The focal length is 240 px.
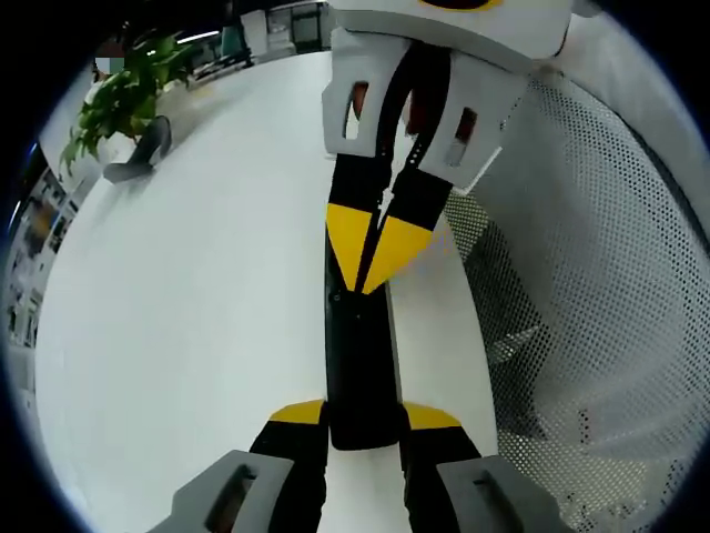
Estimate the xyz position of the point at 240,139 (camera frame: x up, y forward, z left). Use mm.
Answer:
(217, 256, 187)

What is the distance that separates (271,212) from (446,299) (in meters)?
0.16

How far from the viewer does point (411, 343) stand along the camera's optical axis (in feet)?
0.45

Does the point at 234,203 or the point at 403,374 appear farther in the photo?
the point at 234,203

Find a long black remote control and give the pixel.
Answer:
[361, 355]

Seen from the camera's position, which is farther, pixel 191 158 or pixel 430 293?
pixel 191 158

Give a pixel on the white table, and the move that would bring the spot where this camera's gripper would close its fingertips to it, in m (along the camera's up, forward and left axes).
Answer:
(189, 333), offset (0.015, 0.013, 0.133)

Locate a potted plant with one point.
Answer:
(117, 106)

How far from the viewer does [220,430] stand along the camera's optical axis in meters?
0.11

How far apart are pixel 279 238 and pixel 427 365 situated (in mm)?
142

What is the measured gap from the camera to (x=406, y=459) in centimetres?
6.8

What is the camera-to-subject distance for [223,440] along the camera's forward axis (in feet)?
0.35

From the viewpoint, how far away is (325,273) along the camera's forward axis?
151 millimetres

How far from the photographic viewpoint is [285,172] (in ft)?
0.69

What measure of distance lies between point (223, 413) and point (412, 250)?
0.495ft

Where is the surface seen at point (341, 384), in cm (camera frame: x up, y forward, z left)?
(-5.2, 11.8, 1.4)

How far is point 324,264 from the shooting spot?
0.524ft

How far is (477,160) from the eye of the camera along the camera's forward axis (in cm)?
7.6

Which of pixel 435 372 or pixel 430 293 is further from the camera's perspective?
pixel 430 293

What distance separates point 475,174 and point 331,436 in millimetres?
145
